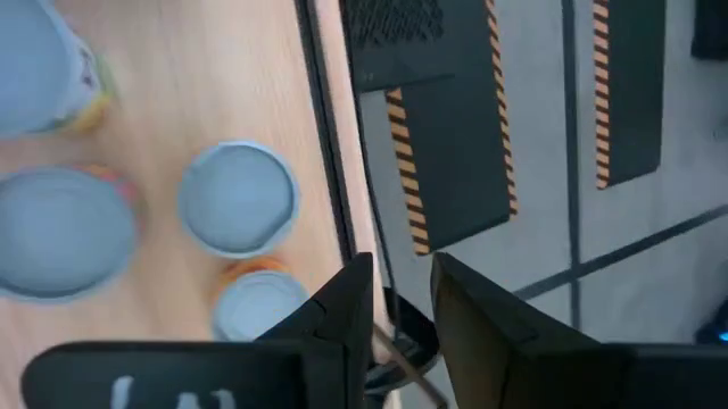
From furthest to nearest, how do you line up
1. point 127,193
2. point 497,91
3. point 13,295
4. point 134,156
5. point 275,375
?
point 497,91 → point 134,156 → point 127,193 → point 13,295 → point 275,375

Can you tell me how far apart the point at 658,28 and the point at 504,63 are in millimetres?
959

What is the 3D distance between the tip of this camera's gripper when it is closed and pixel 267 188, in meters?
0.13

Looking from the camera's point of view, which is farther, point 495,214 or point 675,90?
point 675,90

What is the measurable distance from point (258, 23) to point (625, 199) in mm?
2146

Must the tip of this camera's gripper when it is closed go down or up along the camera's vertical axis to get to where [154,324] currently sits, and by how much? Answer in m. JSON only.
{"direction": "down", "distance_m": 0.059}

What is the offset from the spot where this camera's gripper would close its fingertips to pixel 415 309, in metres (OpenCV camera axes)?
(0.042, 0.096, 0.308)

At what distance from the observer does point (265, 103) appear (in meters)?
0.25

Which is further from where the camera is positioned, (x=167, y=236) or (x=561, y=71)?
(x=561, y=71)

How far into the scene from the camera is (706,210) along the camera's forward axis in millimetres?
2213

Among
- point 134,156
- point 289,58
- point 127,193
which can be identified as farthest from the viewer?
point 289,58

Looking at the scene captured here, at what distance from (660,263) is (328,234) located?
8.265 feet

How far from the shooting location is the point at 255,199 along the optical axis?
210mm

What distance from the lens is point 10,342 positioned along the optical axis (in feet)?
0.82

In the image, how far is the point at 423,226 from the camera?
1.38 metres

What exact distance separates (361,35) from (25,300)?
0.58 m

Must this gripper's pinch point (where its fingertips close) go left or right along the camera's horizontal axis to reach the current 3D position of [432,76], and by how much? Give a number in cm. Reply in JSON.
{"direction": "right", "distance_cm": 11.0}

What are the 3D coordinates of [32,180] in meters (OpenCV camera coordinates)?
(-0.151, -0.013, 0.165)

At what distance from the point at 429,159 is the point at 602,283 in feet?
4.25

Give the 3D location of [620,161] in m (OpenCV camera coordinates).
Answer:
(1.241, -0.228, 1.807)

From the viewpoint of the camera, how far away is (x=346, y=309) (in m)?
0.07

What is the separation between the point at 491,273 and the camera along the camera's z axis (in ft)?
5.22

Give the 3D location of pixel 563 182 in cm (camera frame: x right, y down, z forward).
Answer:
(88.5, -11.7, 167.2)

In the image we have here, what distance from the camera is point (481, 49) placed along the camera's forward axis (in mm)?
1348

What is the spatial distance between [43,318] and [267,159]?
0.20 m

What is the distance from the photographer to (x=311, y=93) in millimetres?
265

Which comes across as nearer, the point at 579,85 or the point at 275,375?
the point at 275,375
